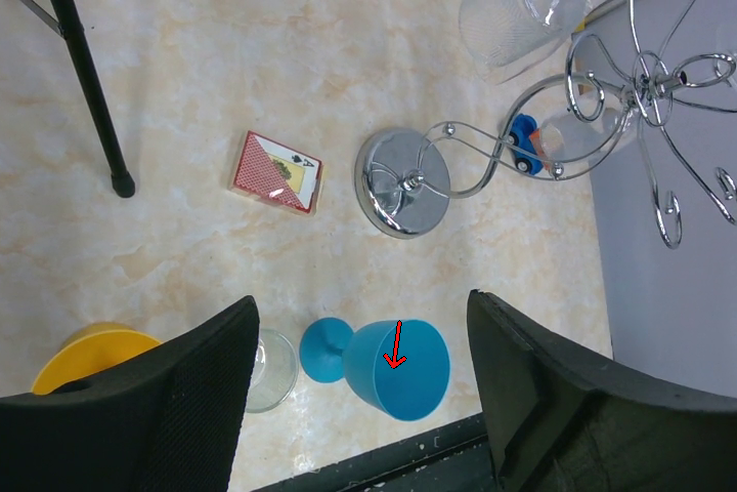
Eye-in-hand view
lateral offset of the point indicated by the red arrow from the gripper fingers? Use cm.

right: 2.3

